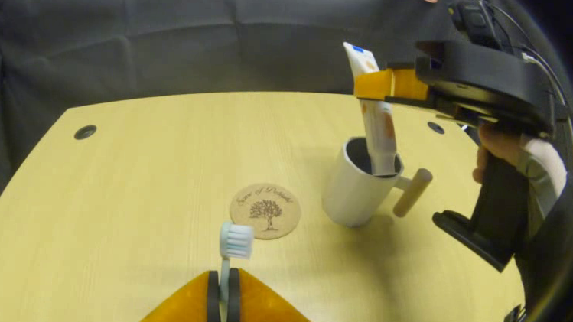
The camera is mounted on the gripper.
the surface at (x=245, y=60) depth from viewpoint: 65.8 centimeters
depth offset the surface at (x=313, y=185) relative to the surface at (x=102, y=243): 15.6 centimeters
depth of the surface at (x=307, y=39): 64.8 centimeters
the single white cup @ (x=356, y=188) z-depth: 30.0 centimeters
depth reading for the pale wooden table @ (x=100, y=213): 29.6 centimeters
lens-to-surface at (x=34, y=240) distance: 21.6 centimeters
